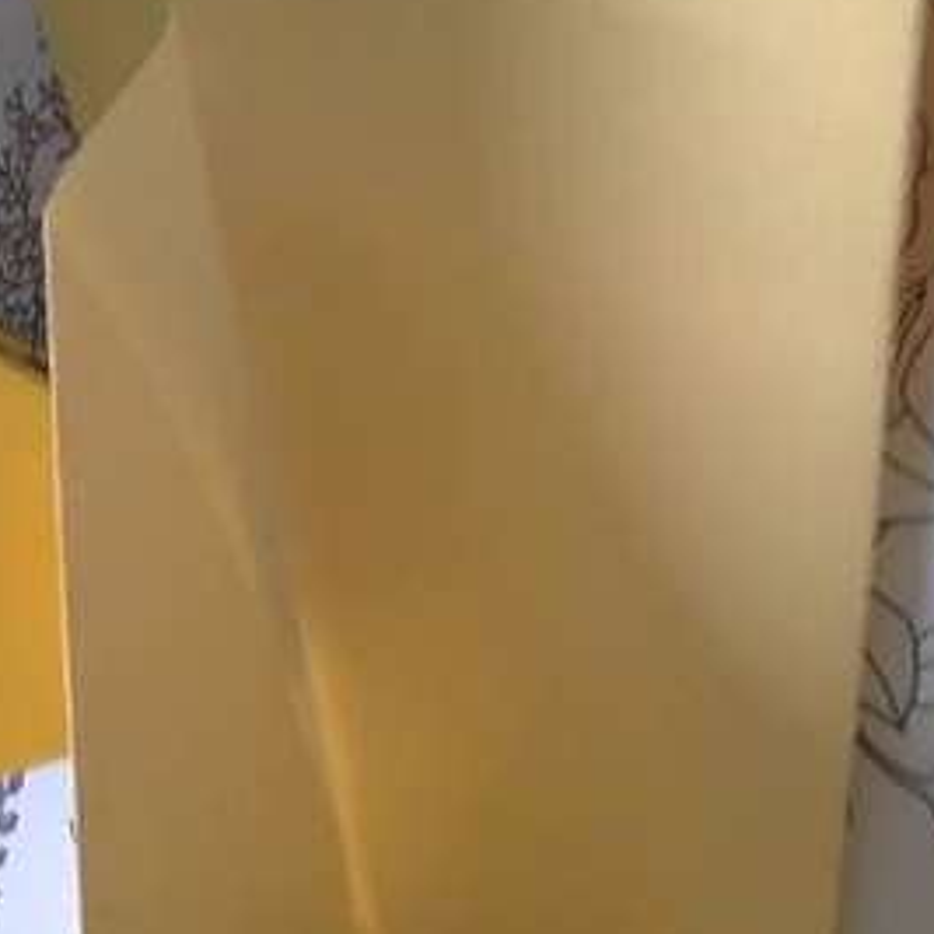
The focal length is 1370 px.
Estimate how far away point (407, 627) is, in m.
0.10
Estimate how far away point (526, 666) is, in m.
0.10
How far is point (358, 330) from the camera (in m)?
0.11
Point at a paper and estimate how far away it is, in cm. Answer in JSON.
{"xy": [536, 421], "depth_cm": 9.7}
